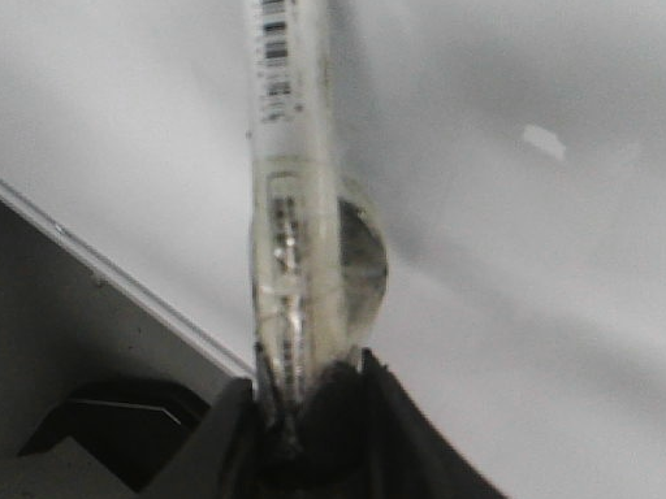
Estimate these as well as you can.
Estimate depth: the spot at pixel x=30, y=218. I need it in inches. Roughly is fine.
about 13 inches
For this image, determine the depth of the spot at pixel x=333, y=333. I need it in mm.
about 105 millimeters
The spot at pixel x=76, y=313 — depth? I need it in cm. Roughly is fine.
about 103 centimeters
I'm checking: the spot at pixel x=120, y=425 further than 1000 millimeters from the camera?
no
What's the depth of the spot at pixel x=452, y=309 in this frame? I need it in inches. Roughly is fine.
about 7 inches
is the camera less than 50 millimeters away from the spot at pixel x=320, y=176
no
